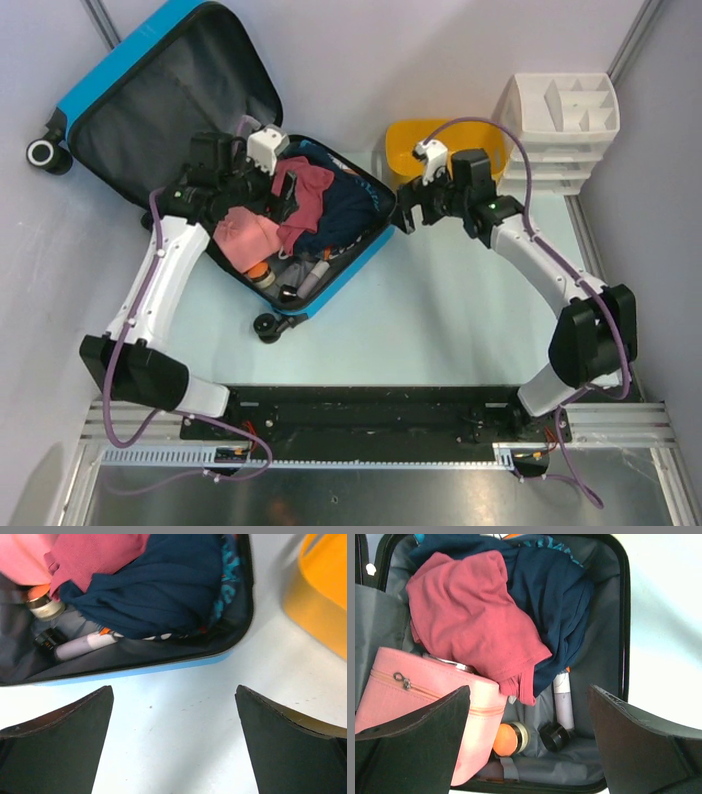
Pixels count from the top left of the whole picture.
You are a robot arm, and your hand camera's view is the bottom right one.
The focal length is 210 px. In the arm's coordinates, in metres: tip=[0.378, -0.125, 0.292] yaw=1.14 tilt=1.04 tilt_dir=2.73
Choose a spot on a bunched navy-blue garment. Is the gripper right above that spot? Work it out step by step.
Bunched navy-blue garment: at (555, 604)
Spot straight below the gripper: (534, 694)
Error right in the picture ≈ 0.034 m
Error up in the picture ≈ 0.126 m
Picture right, in the arm's axes = (cos(yaw), sin(yaw)) = (cos(1.14), sin(1.14)) = (0.418, 0.909)
Picture up, in the arm's axes = (-sin(yaw), cos(yaw)) = (-0.909, 0.418)
Move = error right * picture right + error up * picture up = 0.034 * (0.418, 0.909) + 0.126 * (-0.909, 0.418) = (-0.100, 0.084) m
Goal = tip + move = (0.378, -0.125) + (-0.100, 0.084) = (0.278, -0.041) m
Distance to move = sqrt((-0.100)^2 + 0.084^2) = 0.131 m
Lined up (within 0.02 m)? 0.131 >= 0.02, so no
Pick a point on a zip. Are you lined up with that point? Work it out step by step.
Zip: at (406, 684)
Spot straight below the gripper: (534, 694)
Error right in the picture ≈ -0.169 m
Error up in the picture ≈ 0.014 m
Picture right, in the arm's axes = (cos(yaw), sin(yaw)) = (cos(1.14), sin(1.14)) = (0.418, 0.909)
Picture up, in the arm's axes = (-sin(yaw), cos(yaw)) = (-0.909, 0.418)
Move = error right * picture right + error up * picture up = -0.169 * (0.418, 0.909) + 0.014 * (-0.909, 0.418) = (-0.083, -0.148) m
Goal = tip + move = (0.378, -0.125) + (-0.083, -0.148) = (0.295, -0.273) m
Distance to move = sqrt((-0.083)^2 + (-0.148)^2) = 0.170 m
Lined up (within 0.02 m)? 0.170 >= 0.02, so no
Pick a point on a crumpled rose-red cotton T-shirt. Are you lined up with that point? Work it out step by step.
Crumpled rose-red cotton T-shirt: at (474, 615)
Spot straight below the gripper: (534, 694)
Error right in the picture ≈ -0.081 m
Error up in the picture ≈ 0.110 m
Picture right, in the arm's axes = (cos(yaw), sin(yaw)) = (cos(1.14), sin(1.14)) = (0.418, 0.909)
Picture up, in the arm's axes = (-sin(yaw), cos(yaw)) = (-0.909, 0.418)
Move = error right * picture right + error up * picture up = -0.081 * (0.418, 0.909) + 0.110 * (-0.909, 0.418) = (-0.134, -0.028) m
Goal = tip + move = (0.378, -0.125) + (-0.134, -0.028) = (0.244, -0.153) m
Distance to move = sqrt((-0.134)^2 + (-0.028)^2) = 0.137 m
Lined up (within 0.02 m)? 0.137 >= 0.02, so no
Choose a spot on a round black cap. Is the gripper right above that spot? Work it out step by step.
Round black cap: at (554, 735)
Spot straight below the gripper: (534, 694)
Error right in the picture ≈ 0.032 m
Error up in the picture ≈ -0.070 m
Picture right, in the arm's axes = (cos(yaw), sin(yaw)) = (cos(1.14), sin(1.14)) = (0.418, 0.909)
Picture up, in the arm's axes = (-sin(yaw), cos(yaw)) = (-0.909, 0.418)
Move = error right * picture right + error up * picture up = 0.032 * (0.418, 0.909) + (-0.070) * (-0.909, 0.418) = (0.077, 0.000) m
Goal = tip + move = (0.378, -0.125) + (0.077, 0.000) = (0.455, -0.125) m
Distance to move = sqrt(0.077^2 + 0.000^2) = 0.077 m
Lined up (within 0.02 m)? 0.077 >= 0.02, so no
